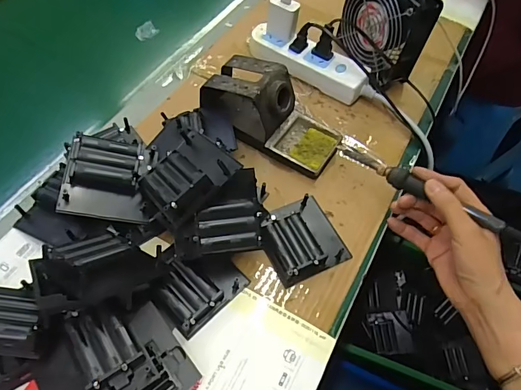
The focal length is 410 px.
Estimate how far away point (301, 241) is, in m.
0.40
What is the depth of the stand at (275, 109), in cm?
47.1
